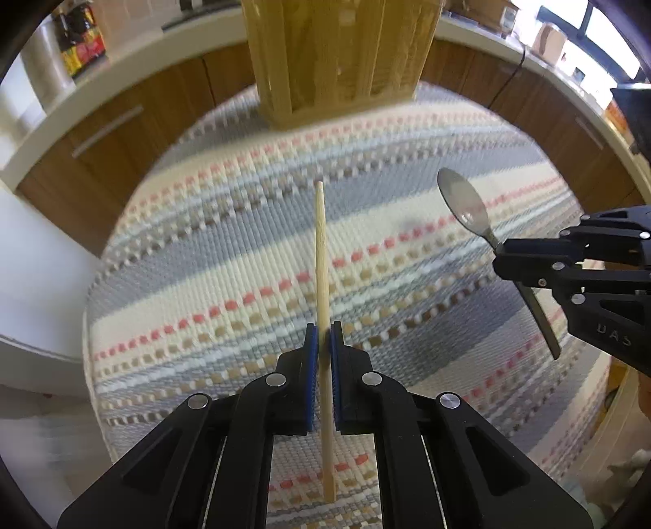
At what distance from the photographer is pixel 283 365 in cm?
8.9

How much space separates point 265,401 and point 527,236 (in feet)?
0.82

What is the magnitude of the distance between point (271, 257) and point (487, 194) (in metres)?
0.20

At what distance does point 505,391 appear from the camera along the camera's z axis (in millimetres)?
134

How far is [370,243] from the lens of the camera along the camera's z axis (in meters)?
0.17

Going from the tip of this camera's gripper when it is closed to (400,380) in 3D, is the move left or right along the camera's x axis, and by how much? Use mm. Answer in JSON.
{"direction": "right", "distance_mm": 47}

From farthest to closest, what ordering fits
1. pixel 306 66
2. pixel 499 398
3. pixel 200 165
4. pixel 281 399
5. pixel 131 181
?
pixel 131 181 > pixel 200 165 > pixel 306 66 > pixel 499 398 > pixel 281 399

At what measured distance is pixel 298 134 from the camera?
0.693 ft

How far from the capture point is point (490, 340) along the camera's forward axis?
0.15 meters

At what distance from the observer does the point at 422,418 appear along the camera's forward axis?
0.07 m

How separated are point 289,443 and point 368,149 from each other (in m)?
0.24

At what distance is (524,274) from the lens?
0.338 feet

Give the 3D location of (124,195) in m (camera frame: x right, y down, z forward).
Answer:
(-0.373, -0.138, 0.337)

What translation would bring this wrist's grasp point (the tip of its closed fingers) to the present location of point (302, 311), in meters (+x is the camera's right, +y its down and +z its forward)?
(-0.014, -0.009, 0.024)

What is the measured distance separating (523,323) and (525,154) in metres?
0.24

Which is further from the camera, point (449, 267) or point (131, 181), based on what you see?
point (131, 181)

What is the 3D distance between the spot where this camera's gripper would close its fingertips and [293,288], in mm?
42

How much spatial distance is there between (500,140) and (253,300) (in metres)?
0.34

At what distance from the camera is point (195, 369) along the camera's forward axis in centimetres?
13.9

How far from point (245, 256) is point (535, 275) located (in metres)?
0.18

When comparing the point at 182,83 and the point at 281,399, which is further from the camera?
the point at 182,83

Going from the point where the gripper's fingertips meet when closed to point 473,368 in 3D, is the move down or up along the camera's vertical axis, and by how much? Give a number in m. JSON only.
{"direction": "down", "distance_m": 0.034}

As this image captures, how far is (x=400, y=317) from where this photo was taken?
154 millimetres

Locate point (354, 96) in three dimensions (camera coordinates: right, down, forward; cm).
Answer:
(2.9, -17.2, 20.3)

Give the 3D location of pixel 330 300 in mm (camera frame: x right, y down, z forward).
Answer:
(3, 19, 157)

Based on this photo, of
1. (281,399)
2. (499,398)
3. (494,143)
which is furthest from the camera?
(494,143)
